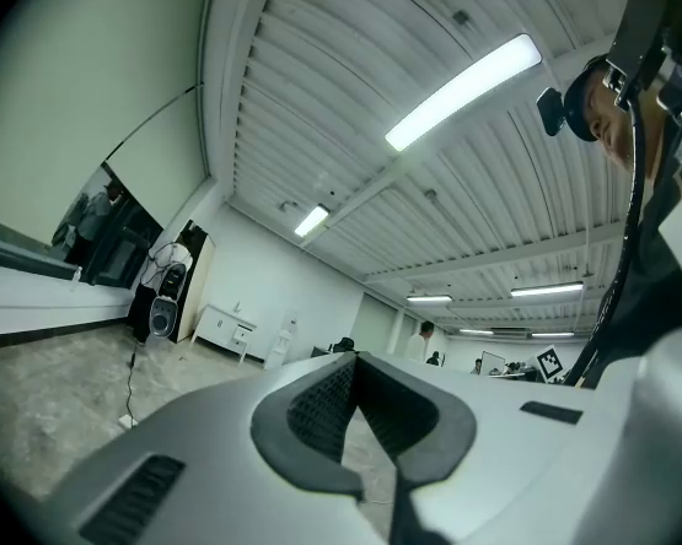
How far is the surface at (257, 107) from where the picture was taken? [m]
1.63
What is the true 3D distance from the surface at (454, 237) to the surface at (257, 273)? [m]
3.91
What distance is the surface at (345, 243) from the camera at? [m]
3.93
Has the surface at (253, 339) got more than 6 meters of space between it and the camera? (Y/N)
N
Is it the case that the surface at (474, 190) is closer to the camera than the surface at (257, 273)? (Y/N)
Y
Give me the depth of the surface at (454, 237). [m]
2.45
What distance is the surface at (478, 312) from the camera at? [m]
4.48
